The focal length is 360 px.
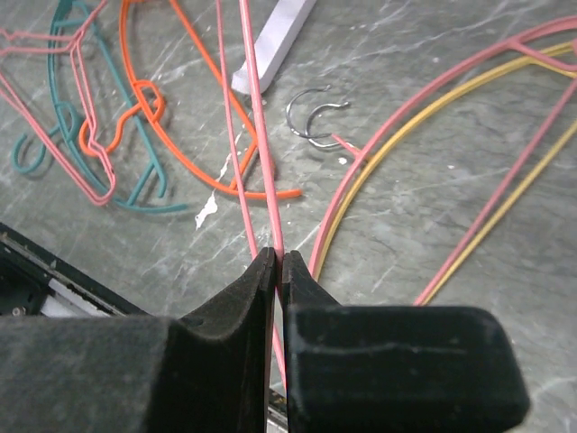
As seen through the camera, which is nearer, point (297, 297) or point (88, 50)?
point (297, 297)

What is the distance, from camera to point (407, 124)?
1.065 feet

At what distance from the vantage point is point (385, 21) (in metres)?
0.361

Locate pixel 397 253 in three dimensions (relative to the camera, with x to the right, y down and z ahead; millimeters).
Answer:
(91, 35, 316)

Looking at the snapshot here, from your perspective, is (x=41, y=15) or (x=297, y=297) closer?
(x=297, y=297)

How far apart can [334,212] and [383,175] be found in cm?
5.9

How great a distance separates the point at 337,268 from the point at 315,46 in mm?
235

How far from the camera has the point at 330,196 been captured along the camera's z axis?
1.124 feet

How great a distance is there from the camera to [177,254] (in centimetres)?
37.7

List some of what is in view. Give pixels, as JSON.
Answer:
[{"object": "thin pink hanger", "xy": [256, 109]}]

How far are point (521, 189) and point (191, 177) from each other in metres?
0.319

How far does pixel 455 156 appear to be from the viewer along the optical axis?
0.317 m

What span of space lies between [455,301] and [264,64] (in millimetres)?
292

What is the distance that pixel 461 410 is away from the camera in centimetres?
2.8

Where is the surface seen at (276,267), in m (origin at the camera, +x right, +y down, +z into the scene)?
(-0.007, 0.019, 0.125)

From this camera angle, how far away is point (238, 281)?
10.5cm

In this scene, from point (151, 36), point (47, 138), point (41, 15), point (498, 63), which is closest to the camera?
point (498, 63)

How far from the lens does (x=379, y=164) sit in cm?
33.5
